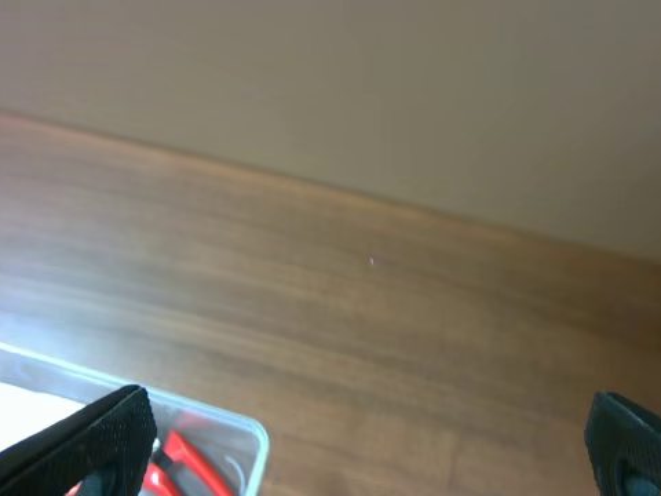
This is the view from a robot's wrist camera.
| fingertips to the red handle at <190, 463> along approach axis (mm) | 220 |
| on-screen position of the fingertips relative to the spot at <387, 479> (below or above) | above |
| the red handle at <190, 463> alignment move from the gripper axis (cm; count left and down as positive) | [16.8, 28.5] |
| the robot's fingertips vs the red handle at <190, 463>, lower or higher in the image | higher |
